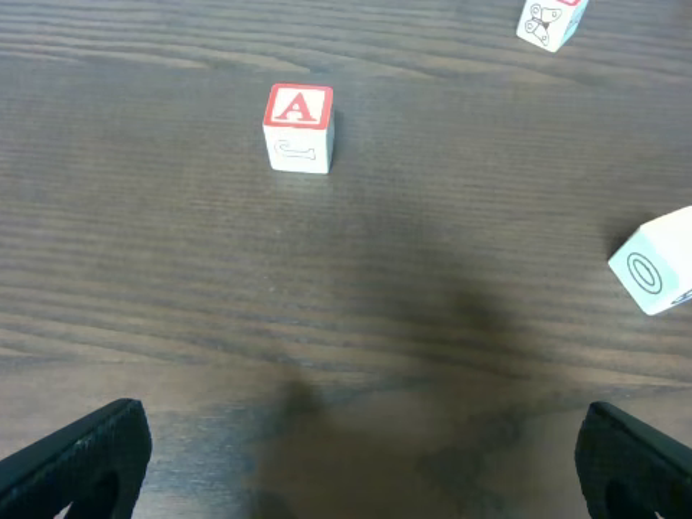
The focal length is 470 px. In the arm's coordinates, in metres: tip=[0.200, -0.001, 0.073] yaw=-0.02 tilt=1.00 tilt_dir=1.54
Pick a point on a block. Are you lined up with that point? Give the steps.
Block: pixel (678, 257)
Spot straight below the gripper: (350, 477)
Offset right in the picture ≈ 0.127 m
Offset up in the picture ≈ 0.077 m
Picture right, in the arm's axes = (cos(yaw), sin(yaw)) = (cos(-0.02), sin(-0.02)) = (1.000, -0.020)
Picture up, in the arm's axes = (-sin(yaw), cos(yaw)) = (0.020, 1.000)
Move = offset right × picture right + offset up × picture up = 0.127 × (1.000, -0.020) + 0.077 × (0.020, 1.000) = (0.129, 0.074) m
New position = tip + move = (0.200, -0.001) + (0.129, 0.074) = (0.329, 0.073) m
Distance to move = √(0.129² + 0.074²) = 0.149 m
Lined up (within 0.02 m)? 0.149 ≥ 0.02, so no
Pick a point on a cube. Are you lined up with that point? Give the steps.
Cube: pixel (549, 20)
Spot straight below the gripper: (350, 477)
Offset right in the picture ≈ 0.116 m
Offset up in the picture ≈ 0.250 m
Picture right, in the arm's axes = (cos(yaw), sin(yaw)) = (cos(-0.02), sin(-0.02)) = (1.000, -0.020)
Picture up, in the arm's axes = (-sin(yaw), cos(yaw)) = (0.020, 1.000)
Move = offset right × picture right + offset up × picture up = 0.116 × (1.000, -0.020) + 0.250 × (0.020, 1.000) = (0.121, 0.248) m
New position = tip + move = (0.200, -0.001) + (0.121, 0.248) = (0.321, 0.247) m
Distance to move = √(0.121² + 0.248²) = 0.276 m
Lined up (within 0.02 m)? 0.276 ≥ 0.02, so no
